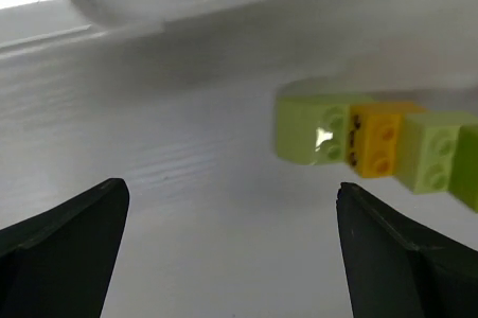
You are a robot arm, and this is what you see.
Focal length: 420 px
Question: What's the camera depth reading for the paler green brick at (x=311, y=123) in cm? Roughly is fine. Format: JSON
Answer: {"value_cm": 20}

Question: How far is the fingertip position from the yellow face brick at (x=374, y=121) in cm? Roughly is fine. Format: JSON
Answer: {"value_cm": 8}

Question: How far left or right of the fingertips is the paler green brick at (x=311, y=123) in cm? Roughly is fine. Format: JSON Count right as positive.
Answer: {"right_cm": 4}

